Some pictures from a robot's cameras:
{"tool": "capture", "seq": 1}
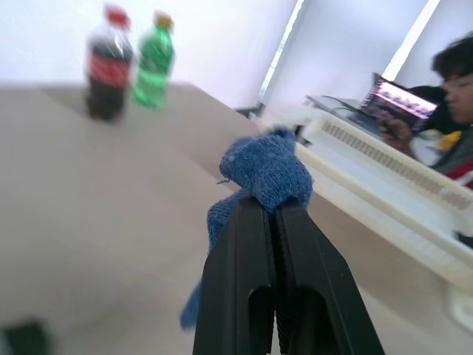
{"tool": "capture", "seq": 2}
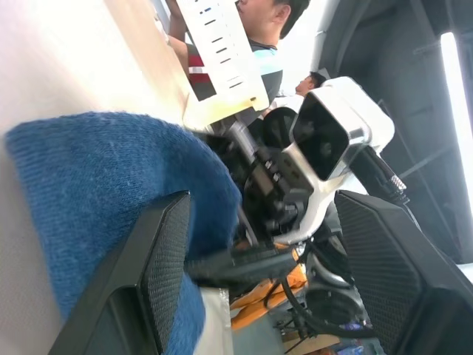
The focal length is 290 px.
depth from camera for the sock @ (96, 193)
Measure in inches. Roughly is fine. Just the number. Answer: 3
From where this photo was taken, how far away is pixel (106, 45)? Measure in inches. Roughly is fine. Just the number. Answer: 8
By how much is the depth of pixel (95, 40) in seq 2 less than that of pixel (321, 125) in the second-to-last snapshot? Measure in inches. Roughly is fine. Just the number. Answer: 16
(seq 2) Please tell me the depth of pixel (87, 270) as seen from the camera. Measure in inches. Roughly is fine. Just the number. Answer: 3
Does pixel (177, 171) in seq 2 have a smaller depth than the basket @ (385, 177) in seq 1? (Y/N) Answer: Y
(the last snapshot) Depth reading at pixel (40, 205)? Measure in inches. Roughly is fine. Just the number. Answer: 3
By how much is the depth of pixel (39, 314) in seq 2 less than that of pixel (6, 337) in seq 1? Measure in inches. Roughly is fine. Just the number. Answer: 4
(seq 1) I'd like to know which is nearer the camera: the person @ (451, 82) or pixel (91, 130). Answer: pixel (91, 130)
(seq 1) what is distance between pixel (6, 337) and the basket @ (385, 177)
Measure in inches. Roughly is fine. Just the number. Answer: 23
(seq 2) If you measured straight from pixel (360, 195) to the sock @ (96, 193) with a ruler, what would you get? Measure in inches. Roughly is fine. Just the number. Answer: 3
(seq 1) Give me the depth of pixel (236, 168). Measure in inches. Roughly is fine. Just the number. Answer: 4
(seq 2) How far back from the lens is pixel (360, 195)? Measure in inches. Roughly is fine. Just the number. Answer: 4
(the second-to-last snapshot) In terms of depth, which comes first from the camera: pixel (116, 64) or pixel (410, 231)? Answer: pixel (410, 231)
